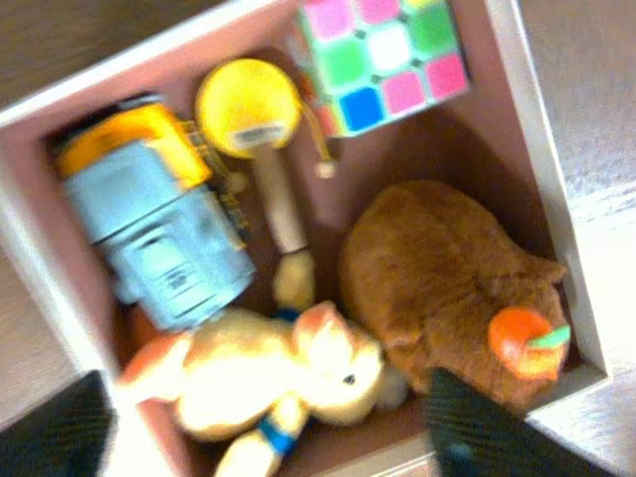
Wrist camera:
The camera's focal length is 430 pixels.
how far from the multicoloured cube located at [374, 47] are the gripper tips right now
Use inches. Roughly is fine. 6 inches
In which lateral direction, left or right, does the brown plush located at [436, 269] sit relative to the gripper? Right
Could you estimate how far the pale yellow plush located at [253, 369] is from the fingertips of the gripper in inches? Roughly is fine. 4 inches
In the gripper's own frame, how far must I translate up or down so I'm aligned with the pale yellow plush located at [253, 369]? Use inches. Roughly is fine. 3 inches down
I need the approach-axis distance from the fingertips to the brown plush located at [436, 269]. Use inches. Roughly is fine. 3 inches
